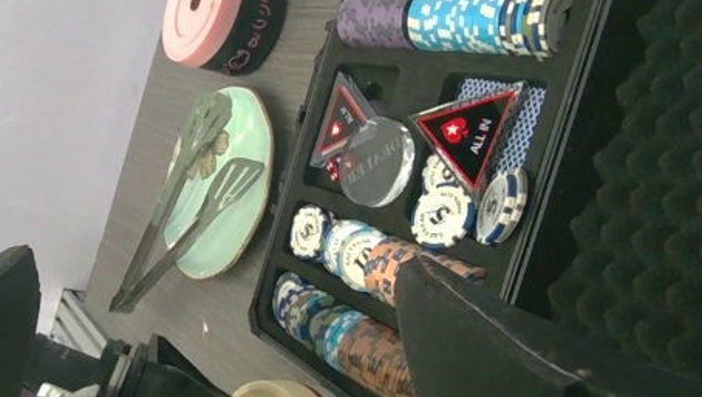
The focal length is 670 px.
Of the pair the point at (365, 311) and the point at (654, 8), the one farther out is the point at (365, 311).
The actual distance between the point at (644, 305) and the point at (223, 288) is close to 0.438m.
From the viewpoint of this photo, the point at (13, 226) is 0.886m away.
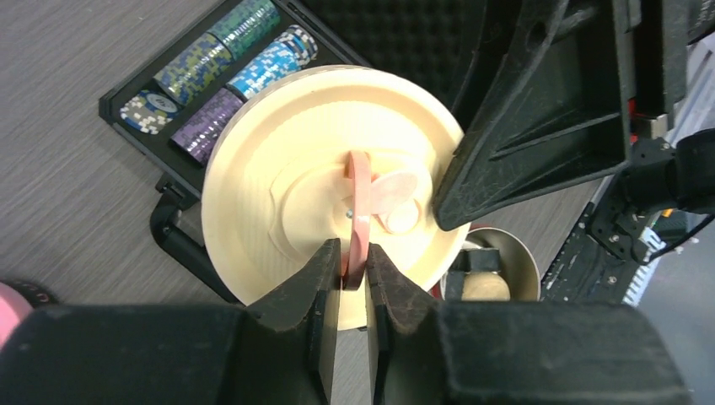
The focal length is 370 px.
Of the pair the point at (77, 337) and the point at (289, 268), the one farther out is the point at (289, 268).
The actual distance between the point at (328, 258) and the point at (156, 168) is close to 0.329m.
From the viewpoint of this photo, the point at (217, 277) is 0.353m away.
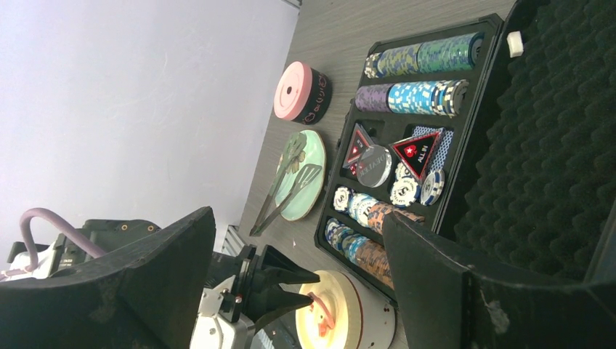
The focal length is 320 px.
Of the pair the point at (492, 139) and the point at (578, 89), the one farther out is the point at (492, 139).
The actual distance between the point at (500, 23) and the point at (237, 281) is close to 0.367m.
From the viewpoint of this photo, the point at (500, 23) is 0.312m away.
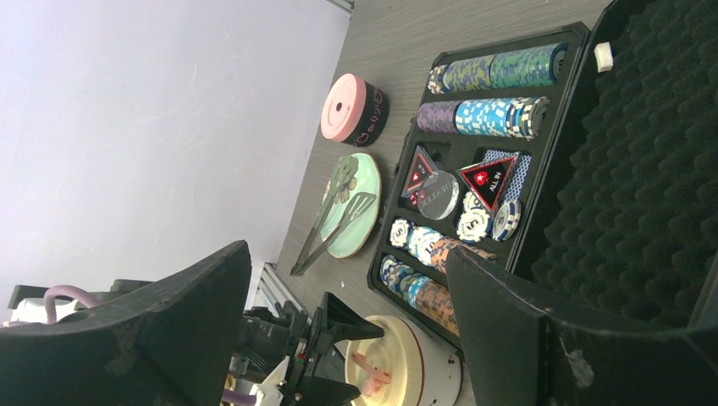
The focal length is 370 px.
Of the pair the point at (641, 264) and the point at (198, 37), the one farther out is the point at (198, 37).
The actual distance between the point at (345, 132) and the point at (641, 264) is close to 0.497m.
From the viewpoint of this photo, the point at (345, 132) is 0.643m away.
